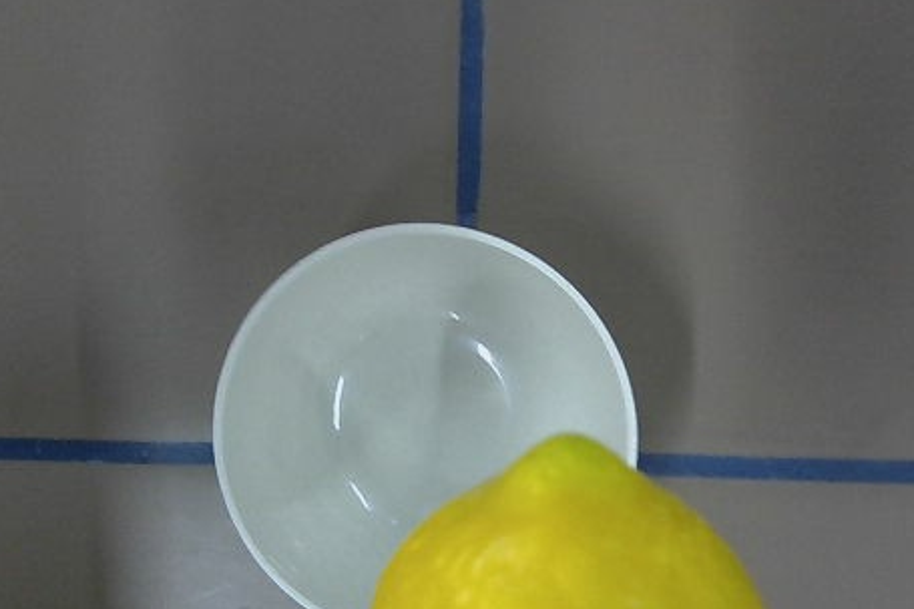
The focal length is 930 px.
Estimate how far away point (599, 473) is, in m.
0.134
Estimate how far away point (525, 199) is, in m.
0.388
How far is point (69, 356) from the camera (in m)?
0.407
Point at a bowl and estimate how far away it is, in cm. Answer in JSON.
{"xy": [416, 352], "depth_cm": 39.3}
